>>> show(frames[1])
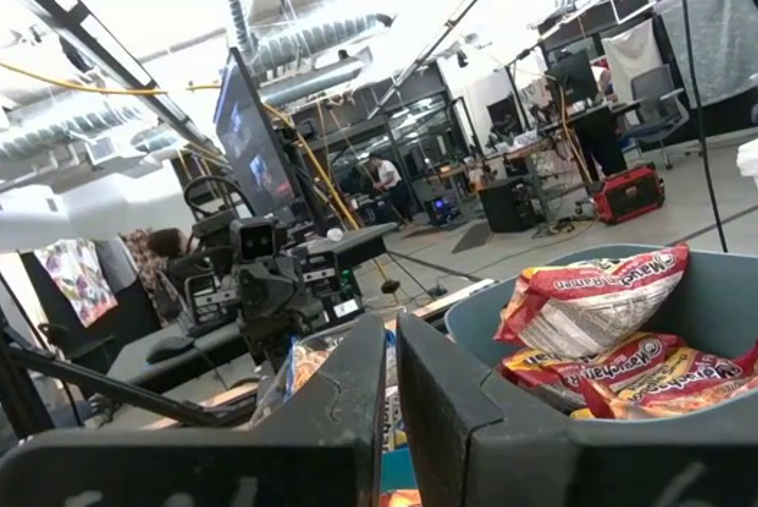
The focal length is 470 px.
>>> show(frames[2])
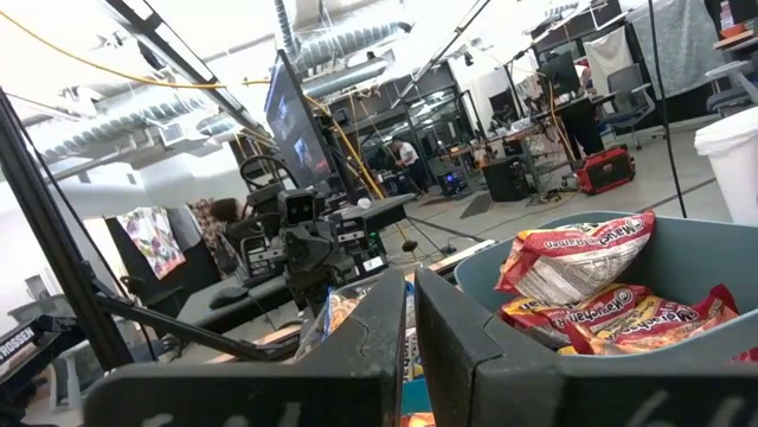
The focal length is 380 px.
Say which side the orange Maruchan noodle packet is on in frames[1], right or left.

Right.

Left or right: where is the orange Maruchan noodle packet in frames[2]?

Right.

